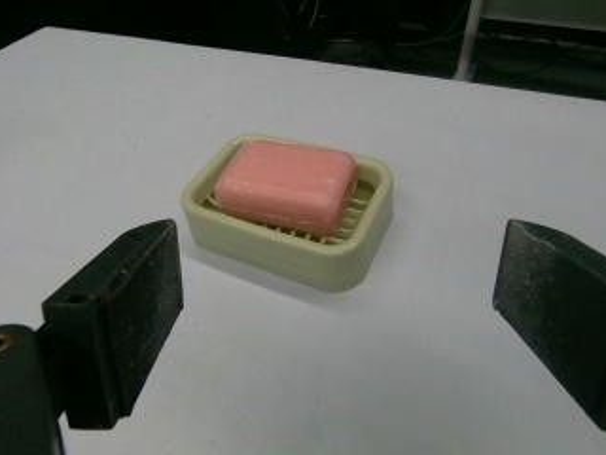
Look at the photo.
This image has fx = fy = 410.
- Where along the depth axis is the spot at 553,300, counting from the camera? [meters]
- 0.082 m
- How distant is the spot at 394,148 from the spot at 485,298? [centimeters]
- 14.2 cm
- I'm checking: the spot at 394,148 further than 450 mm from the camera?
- no
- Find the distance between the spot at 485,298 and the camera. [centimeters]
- 22.6 cm
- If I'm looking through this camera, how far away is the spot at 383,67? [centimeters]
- 178.0 cm
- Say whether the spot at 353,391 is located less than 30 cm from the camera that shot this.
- yes
